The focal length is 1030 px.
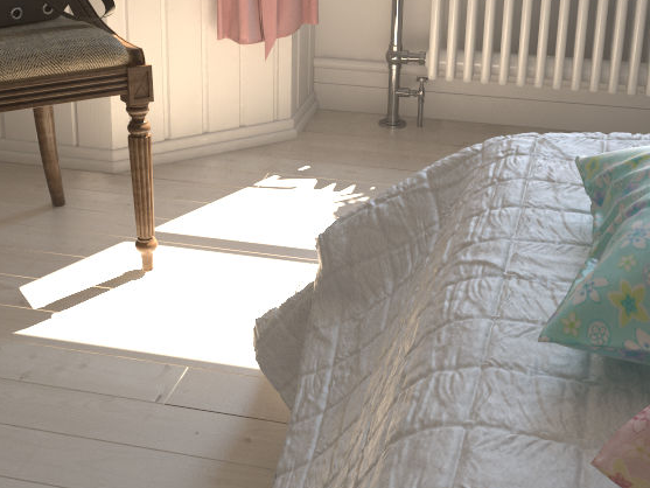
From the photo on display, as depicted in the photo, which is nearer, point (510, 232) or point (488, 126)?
point (510, 232)

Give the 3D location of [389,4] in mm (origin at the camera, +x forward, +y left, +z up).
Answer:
(2888, -184, 683)

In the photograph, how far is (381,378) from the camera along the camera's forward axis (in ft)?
3.48

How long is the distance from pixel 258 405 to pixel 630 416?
96 cm

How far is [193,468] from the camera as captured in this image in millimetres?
1515

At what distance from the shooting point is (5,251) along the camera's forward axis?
6.99ft

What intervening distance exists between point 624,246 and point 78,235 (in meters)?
1.59

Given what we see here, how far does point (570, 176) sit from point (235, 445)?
2.20ft

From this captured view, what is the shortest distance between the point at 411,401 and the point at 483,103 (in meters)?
2.21

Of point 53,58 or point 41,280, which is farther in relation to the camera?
point 41,280

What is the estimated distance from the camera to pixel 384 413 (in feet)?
2.90

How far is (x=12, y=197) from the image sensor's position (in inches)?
94.0

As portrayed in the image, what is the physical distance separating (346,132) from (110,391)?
136cm

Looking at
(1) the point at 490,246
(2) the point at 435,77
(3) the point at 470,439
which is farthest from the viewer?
(2) the point at 435,77

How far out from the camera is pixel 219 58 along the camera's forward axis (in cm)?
260

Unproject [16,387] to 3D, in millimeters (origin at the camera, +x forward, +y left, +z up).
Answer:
(1686, 496, -228)

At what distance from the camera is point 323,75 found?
301 cm

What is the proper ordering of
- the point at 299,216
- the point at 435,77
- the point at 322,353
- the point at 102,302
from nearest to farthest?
the point at 322,353 < the point at 102,302 < the point at 299,216 < the point at 435,77

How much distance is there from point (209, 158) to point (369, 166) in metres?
0.41

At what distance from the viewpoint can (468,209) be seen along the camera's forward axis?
3.81ft

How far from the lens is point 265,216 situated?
2.32 meters

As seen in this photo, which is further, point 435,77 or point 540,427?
point 435,77

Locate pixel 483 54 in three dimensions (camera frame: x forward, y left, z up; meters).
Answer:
(2.73, -0.43, 0.51)
